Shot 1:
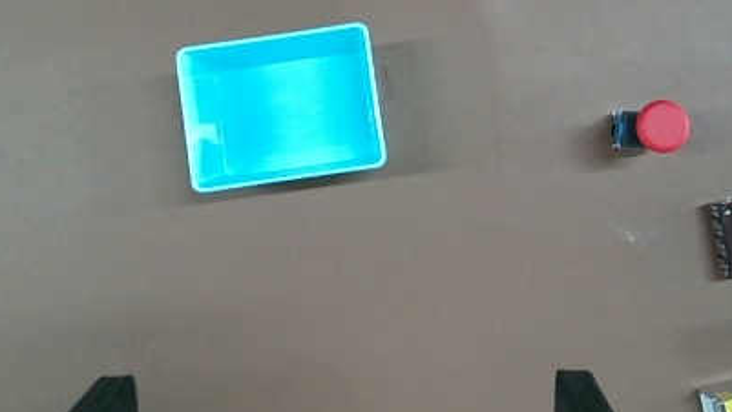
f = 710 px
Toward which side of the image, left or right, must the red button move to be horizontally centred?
Left.
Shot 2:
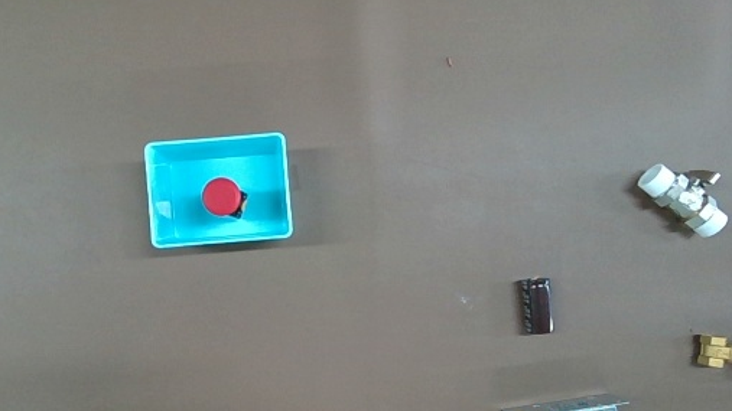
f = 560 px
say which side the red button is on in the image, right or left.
Left.
